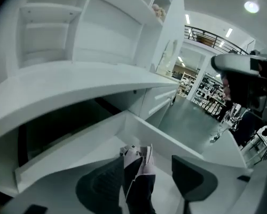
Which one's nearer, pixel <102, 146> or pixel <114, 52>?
Pretty sure it's pixel <102, 146>.
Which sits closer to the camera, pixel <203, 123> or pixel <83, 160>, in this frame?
Pixel <83, 160> is the nearer one.
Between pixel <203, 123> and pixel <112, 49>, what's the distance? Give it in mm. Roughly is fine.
Close to 2520 mm.
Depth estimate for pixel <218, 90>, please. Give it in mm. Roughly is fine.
Looks like 2392 mm.
